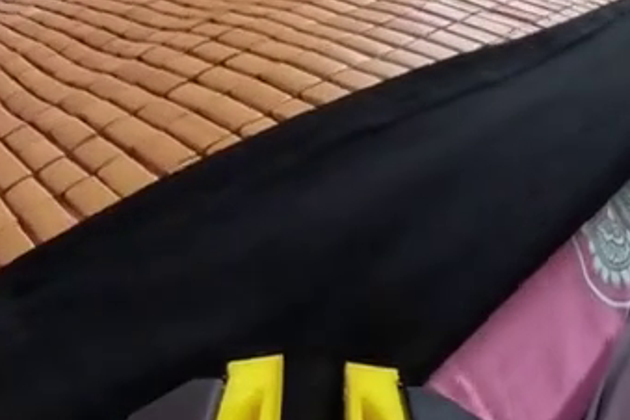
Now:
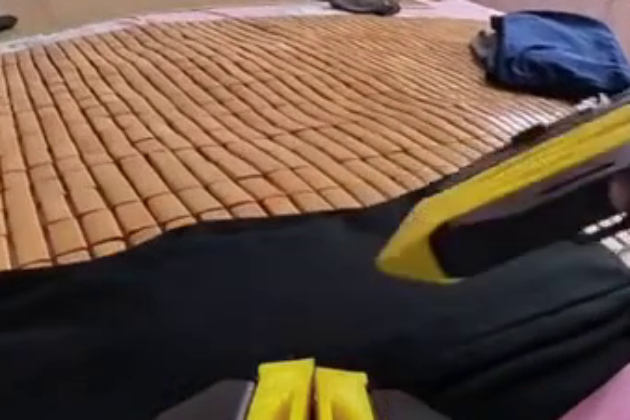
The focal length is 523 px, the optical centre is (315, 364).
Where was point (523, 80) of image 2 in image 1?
out of view
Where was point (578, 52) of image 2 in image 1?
out of view
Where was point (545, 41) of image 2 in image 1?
out of view
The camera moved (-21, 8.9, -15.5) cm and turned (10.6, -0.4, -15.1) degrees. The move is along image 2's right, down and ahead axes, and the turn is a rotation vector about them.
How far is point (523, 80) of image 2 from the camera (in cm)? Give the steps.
In image 1: out of view, so can't triangulate
Estimated depth ≈ 76.8 cm
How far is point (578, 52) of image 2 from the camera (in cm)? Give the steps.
In image 1: out of view, so can't triangulate
Estimated depth ≈ 81.1 cm
